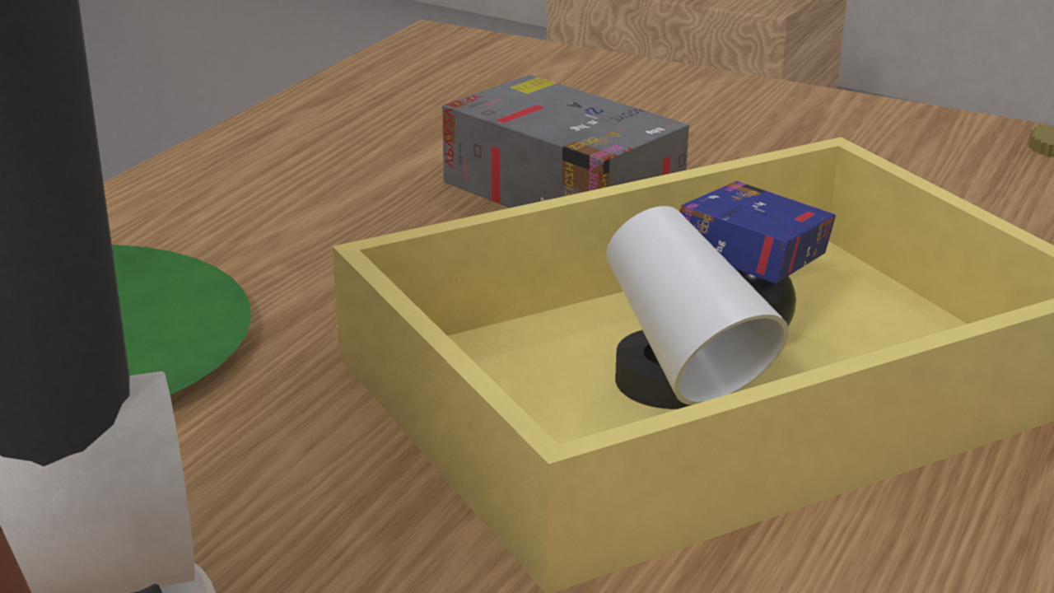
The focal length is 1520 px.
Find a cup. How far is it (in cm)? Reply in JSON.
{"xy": [693, 306], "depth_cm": 81.8}
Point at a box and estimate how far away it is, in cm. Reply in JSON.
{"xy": [760, 230], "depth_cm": 88.4}
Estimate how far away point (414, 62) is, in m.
1.425
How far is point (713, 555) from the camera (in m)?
0.756
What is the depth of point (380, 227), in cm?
109.7
